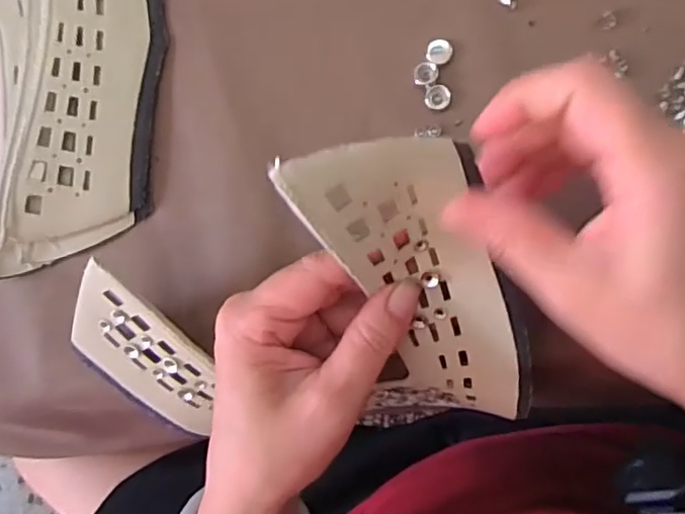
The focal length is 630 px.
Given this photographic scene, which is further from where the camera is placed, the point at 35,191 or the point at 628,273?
the point at 35,191

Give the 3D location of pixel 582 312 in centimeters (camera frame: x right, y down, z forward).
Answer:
(8.4, 1.9, 22.1)

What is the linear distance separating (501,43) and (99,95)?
0.20m

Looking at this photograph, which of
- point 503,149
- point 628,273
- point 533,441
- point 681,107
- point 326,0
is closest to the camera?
point 628,273

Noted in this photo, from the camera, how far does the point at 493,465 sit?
401 mm

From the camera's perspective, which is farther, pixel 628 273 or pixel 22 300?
pixel 22 300

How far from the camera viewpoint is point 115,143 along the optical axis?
31.5 cm

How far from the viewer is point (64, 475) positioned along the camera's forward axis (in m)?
0.52

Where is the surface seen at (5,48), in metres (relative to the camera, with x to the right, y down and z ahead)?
(-0.174, -0.108, 0.326)

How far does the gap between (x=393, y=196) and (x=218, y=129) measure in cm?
12.4

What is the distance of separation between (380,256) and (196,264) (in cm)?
11.1

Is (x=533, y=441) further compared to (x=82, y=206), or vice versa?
(x=533, y=441)

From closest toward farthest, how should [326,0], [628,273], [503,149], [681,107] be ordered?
[628,273] < [503,149] < [681,107] < [326,0]

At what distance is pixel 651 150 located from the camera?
0.20 metres

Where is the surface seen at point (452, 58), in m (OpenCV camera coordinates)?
(0.052, -0.094, 0.298)

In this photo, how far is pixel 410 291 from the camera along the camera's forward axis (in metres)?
0.26

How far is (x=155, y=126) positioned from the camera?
1.048 feet

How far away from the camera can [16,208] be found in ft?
1.04

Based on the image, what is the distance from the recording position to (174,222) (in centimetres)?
31.9

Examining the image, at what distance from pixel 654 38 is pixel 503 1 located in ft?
0.23

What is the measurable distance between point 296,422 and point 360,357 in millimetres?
35

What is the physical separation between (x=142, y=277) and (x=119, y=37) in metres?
0.12

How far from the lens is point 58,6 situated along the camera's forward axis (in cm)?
31.1
